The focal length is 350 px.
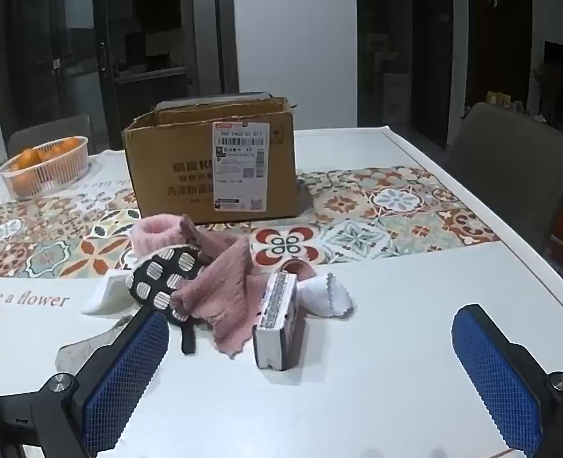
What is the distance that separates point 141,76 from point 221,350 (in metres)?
3.681

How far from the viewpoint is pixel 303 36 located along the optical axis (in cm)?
145.8

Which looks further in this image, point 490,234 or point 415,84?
point 415,84

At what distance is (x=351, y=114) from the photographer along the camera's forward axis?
5.456 ft

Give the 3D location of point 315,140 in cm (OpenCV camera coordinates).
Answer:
(8.1, -21.2, 81.3)

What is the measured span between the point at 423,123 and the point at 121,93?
326.0 centimetres

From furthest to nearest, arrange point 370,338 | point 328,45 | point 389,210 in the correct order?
point 328,45
point 389,210
point 370,338

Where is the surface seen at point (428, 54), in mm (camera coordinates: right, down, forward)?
(1444, -1726, 2910)

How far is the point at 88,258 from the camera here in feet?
1.432

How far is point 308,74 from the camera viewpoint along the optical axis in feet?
5.099

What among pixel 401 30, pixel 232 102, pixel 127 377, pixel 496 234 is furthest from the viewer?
pixel 401 30

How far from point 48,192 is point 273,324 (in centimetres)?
69.0

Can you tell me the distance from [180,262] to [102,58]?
173.5 centimetres

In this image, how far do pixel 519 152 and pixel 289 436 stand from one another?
562mm

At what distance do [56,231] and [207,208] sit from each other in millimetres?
290

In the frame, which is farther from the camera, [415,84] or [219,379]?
[415,84]

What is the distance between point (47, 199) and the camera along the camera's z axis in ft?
2.082

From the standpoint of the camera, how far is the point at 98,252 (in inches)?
17.62

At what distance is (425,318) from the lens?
0.308 metres

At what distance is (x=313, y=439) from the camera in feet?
0.715

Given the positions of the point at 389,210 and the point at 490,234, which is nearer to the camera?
the point at 490,234

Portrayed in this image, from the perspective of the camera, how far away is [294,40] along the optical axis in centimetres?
146.9

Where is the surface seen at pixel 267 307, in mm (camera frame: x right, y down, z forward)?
(-12, 62, 271)
